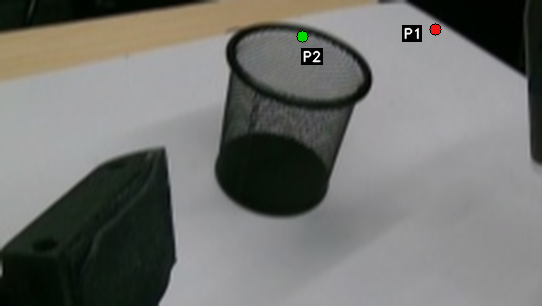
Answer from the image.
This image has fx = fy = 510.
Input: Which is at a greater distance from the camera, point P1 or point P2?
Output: point P1
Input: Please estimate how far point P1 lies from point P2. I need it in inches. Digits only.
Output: 13.6
